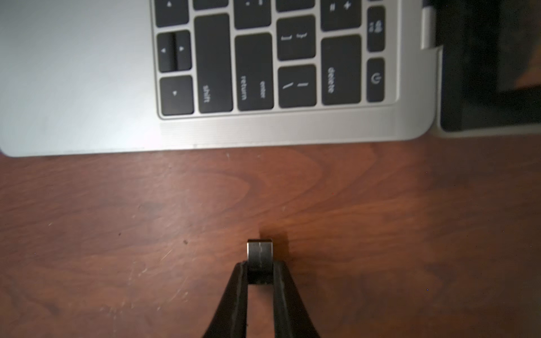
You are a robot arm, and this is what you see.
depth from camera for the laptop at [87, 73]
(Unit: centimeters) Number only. 9.3
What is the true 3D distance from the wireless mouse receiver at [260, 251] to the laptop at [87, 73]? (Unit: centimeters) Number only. 11.7
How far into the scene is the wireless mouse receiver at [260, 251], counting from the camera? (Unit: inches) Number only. 3.6
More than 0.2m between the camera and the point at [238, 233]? No
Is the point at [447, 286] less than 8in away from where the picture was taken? Yes
